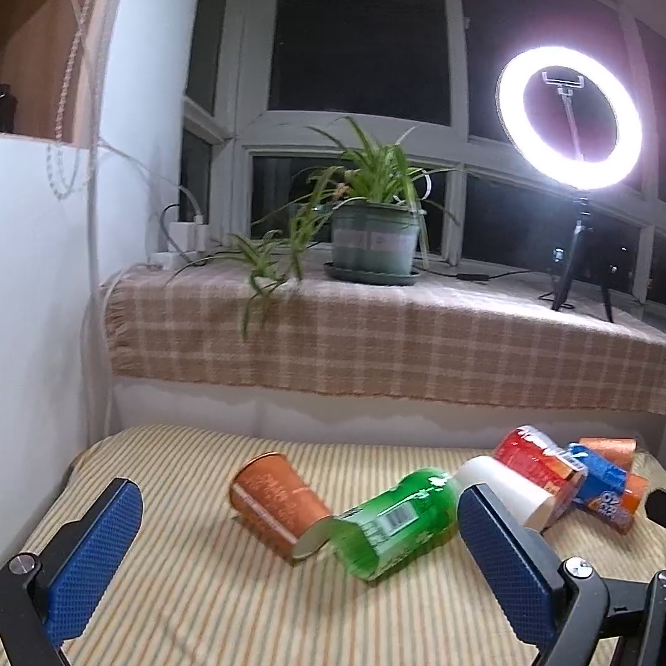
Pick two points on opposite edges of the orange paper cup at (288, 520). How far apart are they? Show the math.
Actual size ≈ 9.8 cm
Endpoints: (243, 466), (315, 551)
Size in the image = √((315 - 243)² + (551 - 466)²) = 111 px
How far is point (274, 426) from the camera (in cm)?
52.6
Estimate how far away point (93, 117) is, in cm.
37.4
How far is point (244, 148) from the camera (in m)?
1.04
